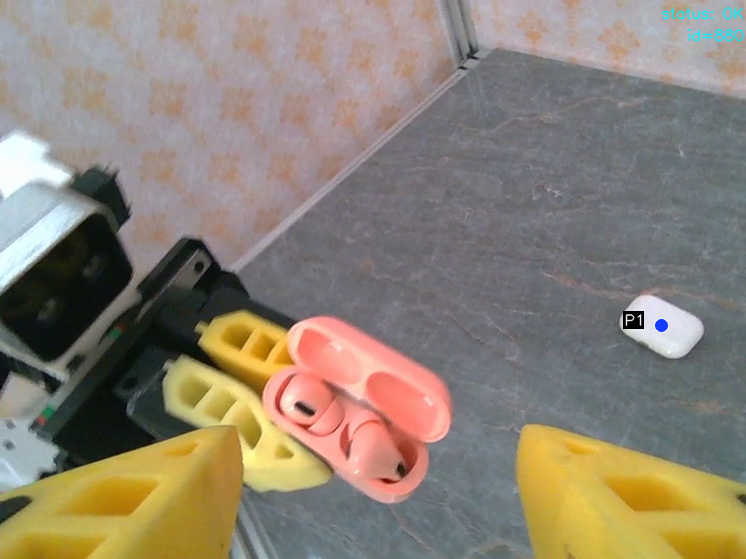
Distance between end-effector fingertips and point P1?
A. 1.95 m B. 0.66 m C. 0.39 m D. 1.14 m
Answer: C
